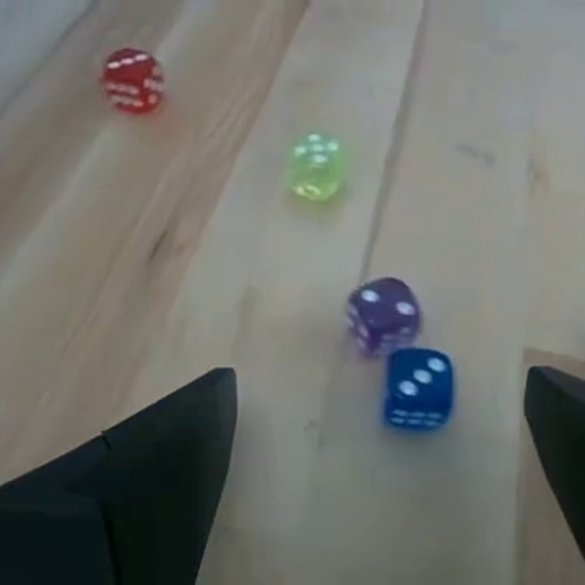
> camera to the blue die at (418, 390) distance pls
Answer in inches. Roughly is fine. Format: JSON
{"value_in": 4}
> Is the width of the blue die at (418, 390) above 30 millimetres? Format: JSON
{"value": false}
